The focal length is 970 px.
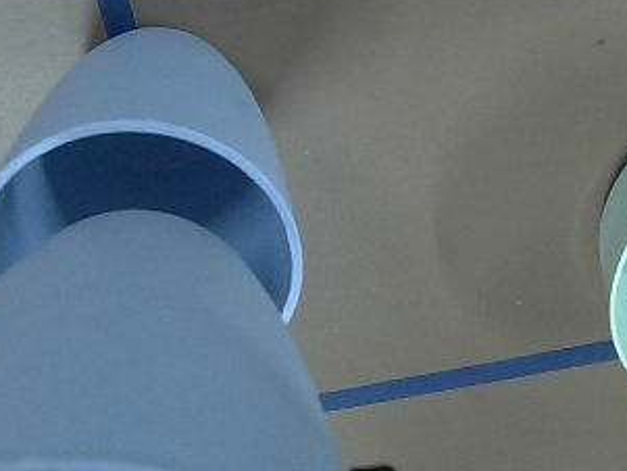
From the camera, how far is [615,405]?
0.397 meters

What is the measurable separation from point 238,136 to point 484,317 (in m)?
0.178

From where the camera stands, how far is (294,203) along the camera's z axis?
1.113 feet

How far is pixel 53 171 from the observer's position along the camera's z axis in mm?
270

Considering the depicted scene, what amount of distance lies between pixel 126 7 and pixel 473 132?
0.123 metres

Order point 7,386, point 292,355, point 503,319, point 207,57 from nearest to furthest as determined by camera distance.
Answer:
point 7,386 < point 292,355 < point 207,57 < point 503,319

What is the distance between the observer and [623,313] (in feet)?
1.107

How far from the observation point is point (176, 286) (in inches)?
6.70

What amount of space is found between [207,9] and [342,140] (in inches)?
2.53

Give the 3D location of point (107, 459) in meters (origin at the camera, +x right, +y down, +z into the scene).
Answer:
(-0.025, 0.027, 0.119)

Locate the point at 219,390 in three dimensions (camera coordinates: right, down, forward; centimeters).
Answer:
(-1.4, 2.2, 14.2)

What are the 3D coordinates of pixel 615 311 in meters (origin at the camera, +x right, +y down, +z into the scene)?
(0.097, 0.024, 0.319)

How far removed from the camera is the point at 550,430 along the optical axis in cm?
40.1

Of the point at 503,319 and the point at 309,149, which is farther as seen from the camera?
the point at 503,319

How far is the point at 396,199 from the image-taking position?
0.341 m

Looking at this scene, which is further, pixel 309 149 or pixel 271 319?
pixel 309 149

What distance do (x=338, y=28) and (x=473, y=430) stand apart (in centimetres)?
18.0

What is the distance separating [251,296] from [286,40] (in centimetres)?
14.1

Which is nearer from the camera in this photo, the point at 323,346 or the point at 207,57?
the point at 207,57

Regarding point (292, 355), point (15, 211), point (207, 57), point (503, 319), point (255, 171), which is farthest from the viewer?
point (503, 319)

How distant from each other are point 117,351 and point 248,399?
2.1 centimetres

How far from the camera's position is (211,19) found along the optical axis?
0.993 feet

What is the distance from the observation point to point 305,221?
344 mm
